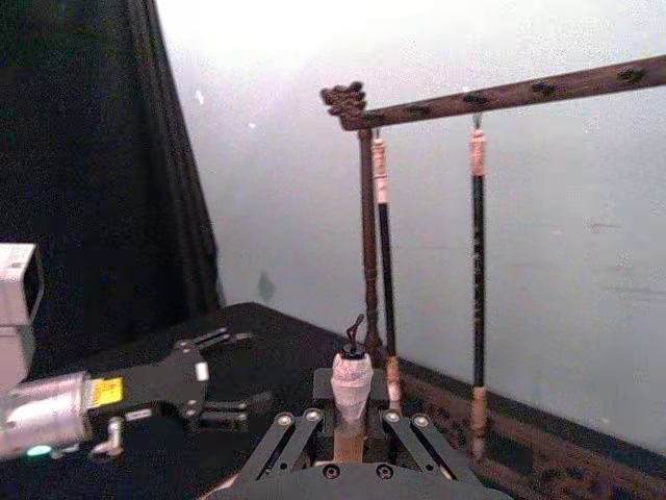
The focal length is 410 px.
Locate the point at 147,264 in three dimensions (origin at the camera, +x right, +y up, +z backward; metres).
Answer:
(-0.419, -0.031, -0.933)

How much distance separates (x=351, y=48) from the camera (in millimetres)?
540

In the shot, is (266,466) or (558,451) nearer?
(266,466)

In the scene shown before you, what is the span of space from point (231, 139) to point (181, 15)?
0.277 m

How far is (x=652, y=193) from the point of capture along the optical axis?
1.138ft

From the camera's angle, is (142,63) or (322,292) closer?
(322,292)

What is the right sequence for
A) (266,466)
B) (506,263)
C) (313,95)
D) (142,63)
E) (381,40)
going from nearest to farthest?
(266,466) < (506,263) < (381,40) < (313,95) < (142,63)

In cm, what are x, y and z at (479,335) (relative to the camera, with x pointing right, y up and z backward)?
(10.6, -6.1, -29.2)

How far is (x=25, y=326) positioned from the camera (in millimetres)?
279

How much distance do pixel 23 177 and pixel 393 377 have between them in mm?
788

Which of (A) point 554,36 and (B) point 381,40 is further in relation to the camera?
(B) point 381,40

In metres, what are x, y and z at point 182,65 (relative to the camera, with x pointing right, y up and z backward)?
(-0.317, 0.397, -0.871)

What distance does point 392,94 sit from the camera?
0.512 metres

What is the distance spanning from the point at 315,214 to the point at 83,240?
1.676 ft

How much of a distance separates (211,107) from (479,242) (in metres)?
0.712

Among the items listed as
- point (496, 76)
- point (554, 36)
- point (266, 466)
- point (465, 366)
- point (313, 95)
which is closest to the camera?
point (266, 466)

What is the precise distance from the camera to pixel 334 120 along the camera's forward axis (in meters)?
0.597

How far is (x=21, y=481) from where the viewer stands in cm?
45.6

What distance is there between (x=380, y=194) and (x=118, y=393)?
275mm

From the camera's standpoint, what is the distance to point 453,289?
522mm

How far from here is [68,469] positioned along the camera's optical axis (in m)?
0.467

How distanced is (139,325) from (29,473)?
19.19 inches

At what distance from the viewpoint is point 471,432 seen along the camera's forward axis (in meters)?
0.323
